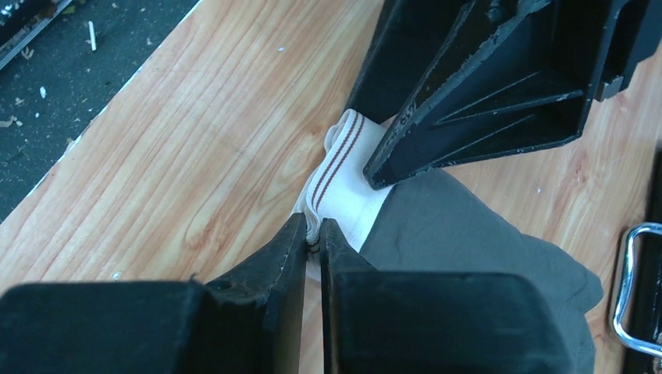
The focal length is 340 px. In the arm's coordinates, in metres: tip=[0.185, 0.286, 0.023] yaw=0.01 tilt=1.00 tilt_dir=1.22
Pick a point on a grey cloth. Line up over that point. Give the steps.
Grey cloth: pixel (437, 233)
Where the gripper would land: (313, 225)
Error right in the picture ≈ 0.081 m
Error up in the picture ≈ -0.009 m
Picture right, in the arm's axes = (cos(yaw), sin(yaw)) = (cos(0.01), sin(0.01)) = (1.000, 0.010)
Picture up, in the arm's axes = (-sin(yaw), cos(yaw)) = (-0.010, 1.000)
Move = error right * picture right + error up * picture up = 0.081 * (1.000, 0.010) + (-0.009) * (-0.010, 1.000) = (0.081, -0.008) m
Target = tip + move = (0.185, 0.286) + (0.081, -0.008) = (0.266, 0.278) m
Length of the move = sqrt(0.081^2 + (-0.008)^2) = 0.081 m
Lined up before the move (within 0.02 m)? 0.081 >= 0.02, so no
